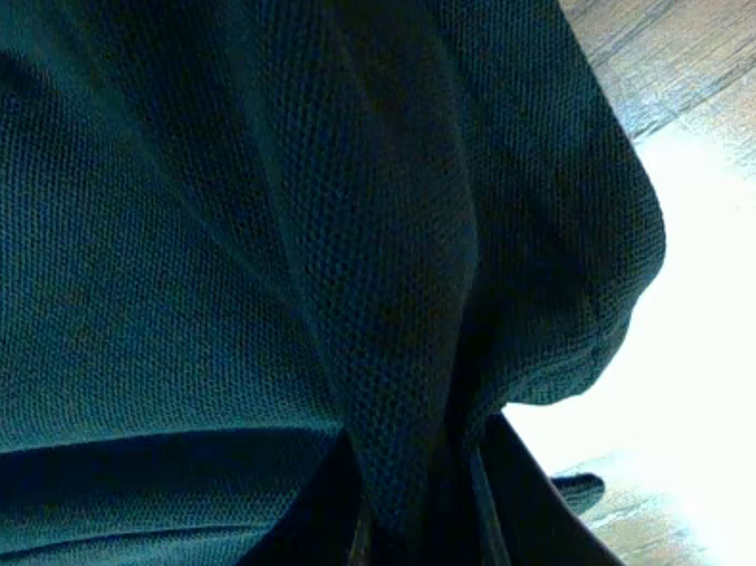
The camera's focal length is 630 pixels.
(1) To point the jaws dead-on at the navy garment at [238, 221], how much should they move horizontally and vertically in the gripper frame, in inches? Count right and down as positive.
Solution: [-1.2, -1.1]
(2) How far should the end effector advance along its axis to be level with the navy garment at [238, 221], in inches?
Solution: 0.7
